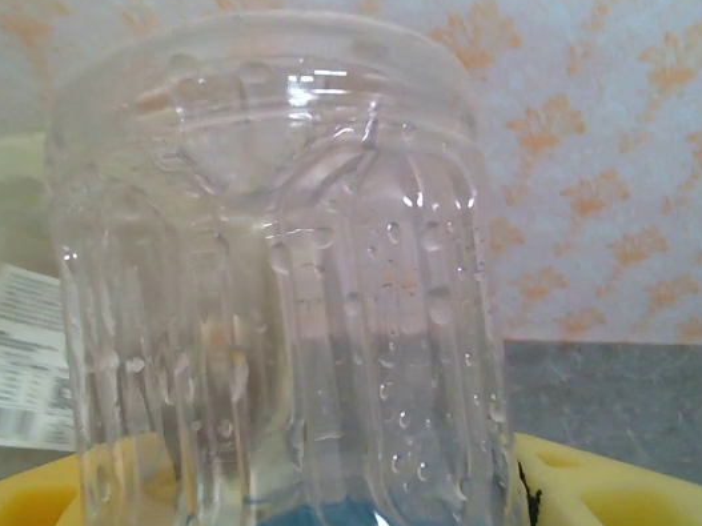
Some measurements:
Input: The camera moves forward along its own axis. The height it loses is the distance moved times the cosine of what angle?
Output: 39 deg
